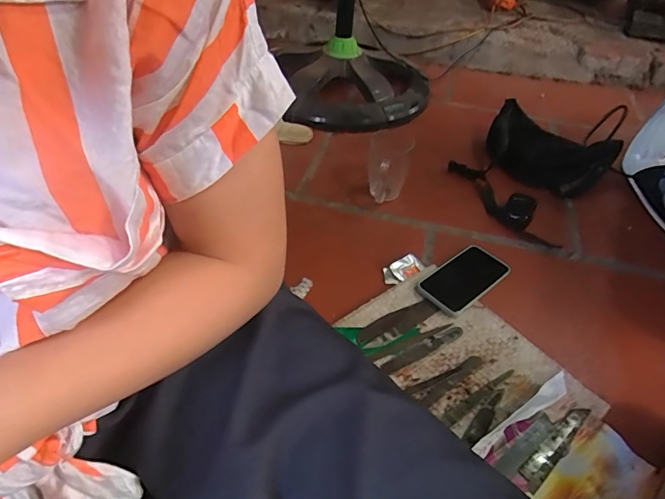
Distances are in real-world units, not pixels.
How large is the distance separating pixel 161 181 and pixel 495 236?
0.674 m

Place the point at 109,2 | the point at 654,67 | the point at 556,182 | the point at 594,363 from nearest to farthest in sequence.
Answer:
the point at 109,2 < the point at 594,363 < the point at 556,182 < the point at 654,67

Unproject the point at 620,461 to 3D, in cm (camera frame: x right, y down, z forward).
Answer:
(33.0, 24.2, 50.9)

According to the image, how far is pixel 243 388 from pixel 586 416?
1.508ft

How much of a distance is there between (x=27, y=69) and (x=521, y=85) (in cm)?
128.0

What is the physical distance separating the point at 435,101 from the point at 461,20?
40.2cm

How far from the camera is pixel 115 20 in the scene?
0.541ft

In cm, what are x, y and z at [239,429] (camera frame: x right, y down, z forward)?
(-6.1, 11.8, 29.1)

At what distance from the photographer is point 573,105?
1112 mm

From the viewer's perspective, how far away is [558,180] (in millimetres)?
897

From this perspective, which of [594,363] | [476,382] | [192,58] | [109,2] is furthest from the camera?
[594,363]

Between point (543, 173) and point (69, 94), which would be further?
point (543, 173)

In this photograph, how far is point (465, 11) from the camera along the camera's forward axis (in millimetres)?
1384

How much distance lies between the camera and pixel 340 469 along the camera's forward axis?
0.268m

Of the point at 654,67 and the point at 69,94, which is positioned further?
the point at 654,67

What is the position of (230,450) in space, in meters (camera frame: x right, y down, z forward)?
(-0.066, 0.129, 0.286)

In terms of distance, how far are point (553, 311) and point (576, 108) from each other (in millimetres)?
648

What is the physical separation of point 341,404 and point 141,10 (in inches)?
9.44

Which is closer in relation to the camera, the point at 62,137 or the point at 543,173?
the point at 62,137

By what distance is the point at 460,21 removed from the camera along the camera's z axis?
4.365ft

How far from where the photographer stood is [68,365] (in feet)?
0.726

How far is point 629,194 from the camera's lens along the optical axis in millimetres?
854

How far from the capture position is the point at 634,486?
485 mm
